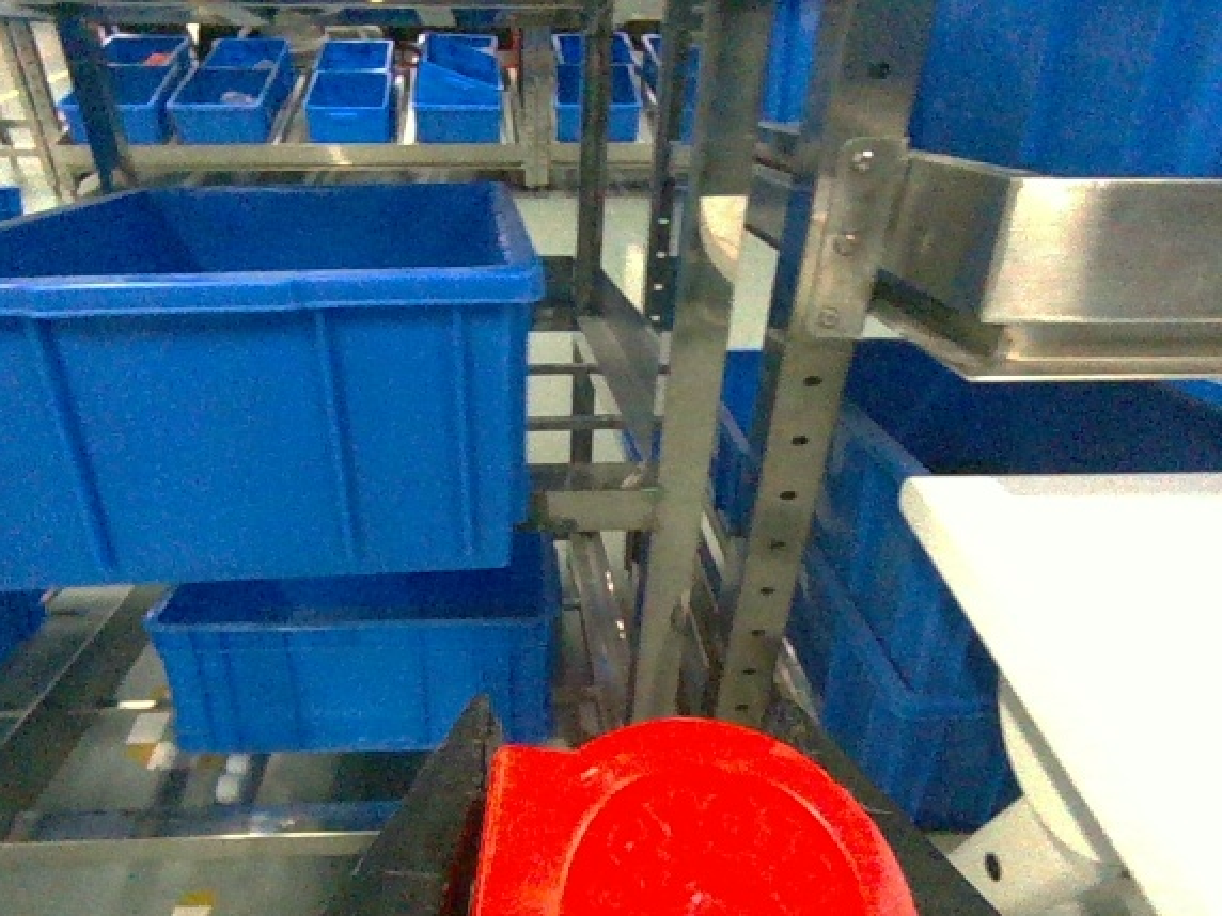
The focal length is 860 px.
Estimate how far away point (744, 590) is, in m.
0.71
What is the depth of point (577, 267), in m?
1.11
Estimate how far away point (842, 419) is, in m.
0.75
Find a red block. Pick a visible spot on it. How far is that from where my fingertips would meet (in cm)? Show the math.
Where the fingertips would meet: pixel (631, 727), depth ≈ 10.1 cm
Red block: pixel (678, 870), depth ≈ 6.3 cm
Forward = object depth − fingertip depth = 6.3 − 10.1 = -3.8 cm
Right of the fingertips ≈ 0.0 cm
Down from the fingertips ≈ 0.2 cm
Straight-line distance = √(forward² + right² + down²) = √((-3.8)² + 0.0² + 0.2²) = 3.8 cm
